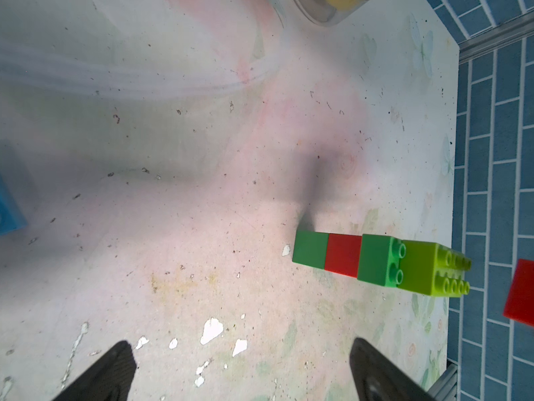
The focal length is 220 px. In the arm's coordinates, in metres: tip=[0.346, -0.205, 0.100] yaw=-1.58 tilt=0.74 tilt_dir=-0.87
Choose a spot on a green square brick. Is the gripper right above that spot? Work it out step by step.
Green square brick: at (311, 243)
Spot straight below the gripper: (174, 286)
Gap right in the image: about 0.124 m
Gap up in the image: about 0.022 m
Image right, in the arm's axes = (cos(yaw), sin(yaw)) = (cos(-1.58), sin(-1.58)) = (-0.009, -1.000)
Image up, in the arm's axes = (-sin(yaw), cos(yaw)) = (1.000, -0.009)
Move = gap right * image right + gap up * image up = 0.124 * (-0.009, -1.000) + 0.022 * (1.000, -0.009) = (0.021, -0.124) m
New position = tip + move = (0.346, -0.205) + (0.021, -0.124) = (0.367, -0.329) m
Length of the move = sqrt(0.021^2 + (-0.124)^2) = 0.126 m
Lined up (within 0.02 m)? 0.126 >= 0.02, so no
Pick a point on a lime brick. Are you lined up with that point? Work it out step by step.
Lime brick: at (433, 266)
Spot straight below the gripper: (174, 286)
Gap right in the image: about 0.130 m
Gap up in the image: about 0.018 m
Image right, in the arm's axes = (cos(yaw), sin(yaw)) = (cos(-1.58), sin(-1.58)) = (-0.009, -1.000)
Image up, in the arm's axes = (-sin(yaw), cos(yaw)) = (1.000, -0.009)
Move = gap right * image right + gap up * image up = 0.130 * (-0.009, -1.000) + 0.018 * (1.000, -0.009) = (0.017, -0.130) m
New position = tip + move = (0.346, -0.205) + (0.017, -0.130) = (0.363, -0.335) m
Length of the move = sqrt(0.017^2 + (-0.130)^2) = 0.131 m
Lined up (within 0.02 m)? 0.131 >= 0.02, so no
